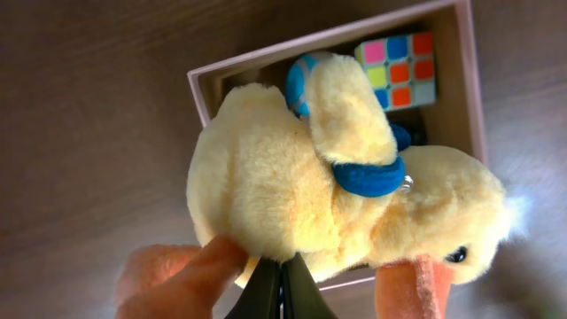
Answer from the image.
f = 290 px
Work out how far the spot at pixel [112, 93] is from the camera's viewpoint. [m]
0.303 m
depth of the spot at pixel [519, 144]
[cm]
29.5 cm
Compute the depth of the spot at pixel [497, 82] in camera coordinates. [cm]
28.2 cm
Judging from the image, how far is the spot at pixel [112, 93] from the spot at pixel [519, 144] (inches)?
16.9 in
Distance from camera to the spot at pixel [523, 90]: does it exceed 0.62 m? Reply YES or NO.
NO
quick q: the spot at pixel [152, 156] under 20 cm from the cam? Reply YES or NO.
NO
